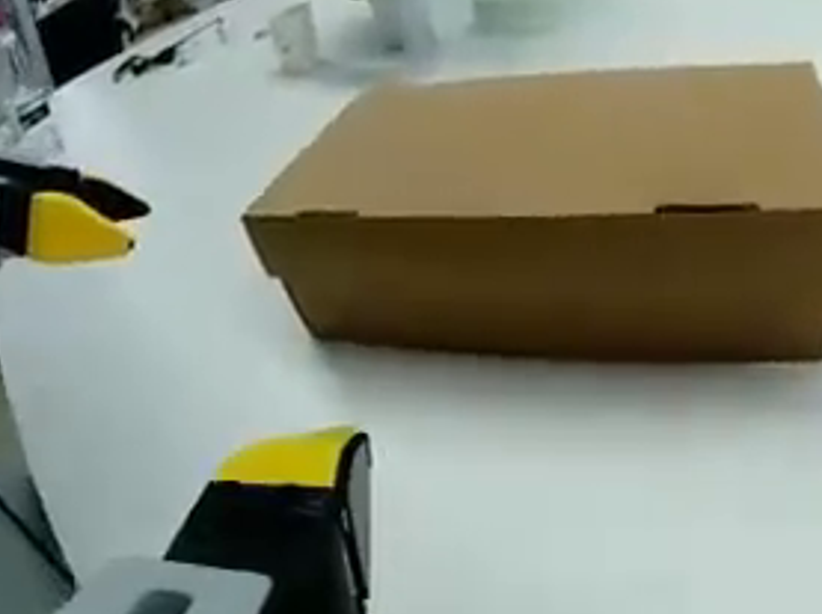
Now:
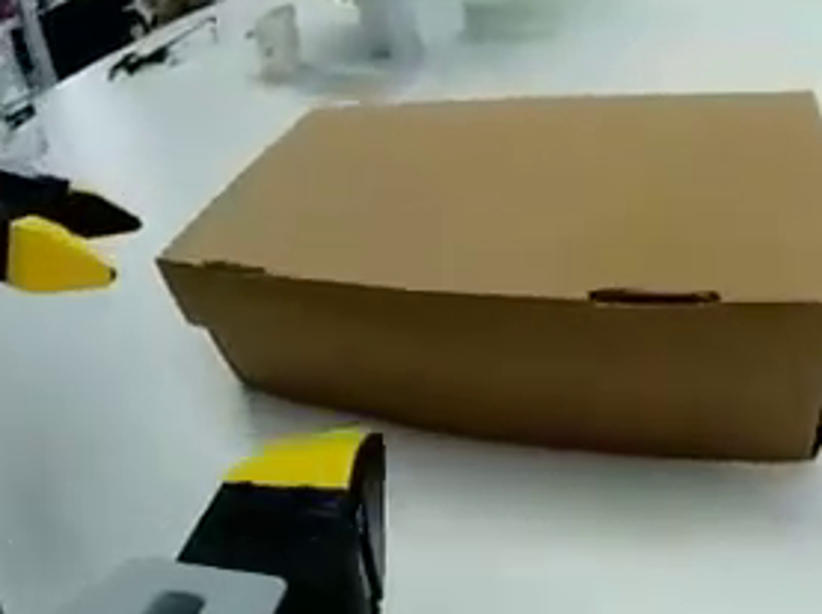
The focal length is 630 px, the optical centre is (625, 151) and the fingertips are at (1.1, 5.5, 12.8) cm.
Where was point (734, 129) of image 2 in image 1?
[748, 91]
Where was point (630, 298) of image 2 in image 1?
[679, 212]
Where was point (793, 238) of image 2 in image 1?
[805, 167]
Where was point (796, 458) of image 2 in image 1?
[815, 356]
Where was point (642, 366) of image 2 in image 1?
[685, 273]
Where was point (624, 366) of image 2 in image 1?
[659, 280]
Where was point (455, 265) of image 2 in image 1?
[511, 201]
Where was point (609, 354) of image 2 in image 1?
[646, 270]
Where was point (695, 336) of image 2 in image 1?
[731, 242]
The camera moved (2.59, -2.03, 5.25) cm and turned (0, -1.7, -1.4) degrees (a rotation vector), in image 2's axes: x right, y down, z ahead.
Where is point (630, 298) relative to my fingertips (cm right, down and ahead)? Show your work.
Match in image 1: (679, 212)
Lens distortion: small
Without the rotation = (679, 212) rotated by (0, 1.7, 1.4) degrees = (696, 214)
Parallax in y = 214 - 298 = -84 px
Pixels from centre = 214 - 151 = 63 px
Depth = (focal length * move down - pixels from centre * move ahead) / parallax = (630 * (-2.03) - 63 * 5.25) / (-84) = (-1278.9 - 330.75) / (-84) = -1609.65 / (-84) = 19.2 cm
Right of the camera = (x - centre x) * depth / focal length = (630 - 625) * 19.2 / 630 = 0.2 cm
Down from the camera = (y - centre y) * depth / focal length = (298 - 151) * 19.2 / 630 = 4.5 cm
From the fingertips = (right, down, depth) - fingertips = (0.2, 4.5, 19.2) - (1.1, 5.5, 12.8) = (-0.9, -1.0, 6.4) cm
If I closed now, would that point be between the fingertips? no
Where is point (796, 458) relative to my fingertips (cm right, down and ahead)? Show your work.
Match in image 1: (815, 356)
Lens distortion: too large to triangulate
Depth by eye ≈ 21.8 cm
Right of the camera ≈ 6.6 cm
Down from the camera ≈ 11.9 cm
From the fingertips = (right, down, depth) - fingertips = (6.6, 11.9, 21.8) - (1.1, 5.5, 12.8) = (5.5, 6.4, 9.0) cm
If I closed now, would that point be between the fingertips? no
